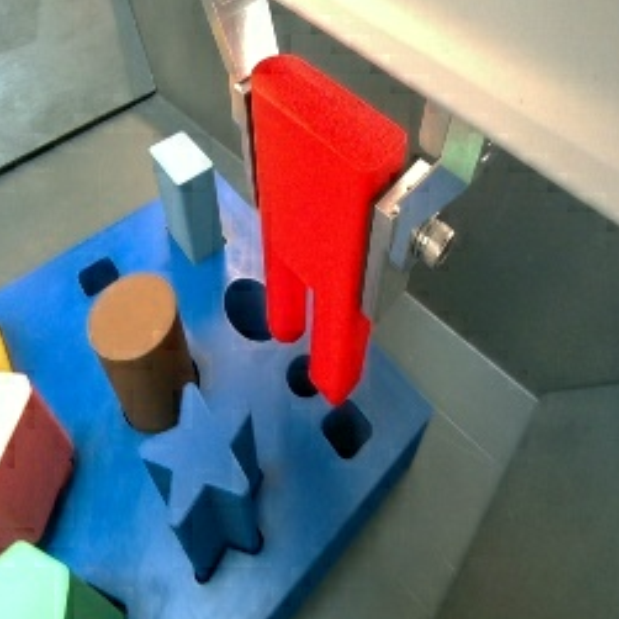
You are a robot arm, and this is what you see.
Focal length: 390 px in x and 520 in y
Q1. From this vantage point, how far off is pixel (272, 314)? Give it in centimetres. Just the number.
A1. 18.0

Q2. How far is it from pixel (469, 353) over to pixel (489, 413)? Give it in centimetres. Just the number.
A2. 3.9

Q3. need distance pixel (136, 536) to pixel (496, 262)
Give it in centimetres. Just the number.
A3. 25.4

Q4. Answer this for the image: pixel (136, 536) closer to the camera than pixel (489, 413)?
A4. Yes.

Q5. For pixel (580, 469) and pixel (496, 262), whose distance to the camera is larger?
A5. pixel (496, 262)

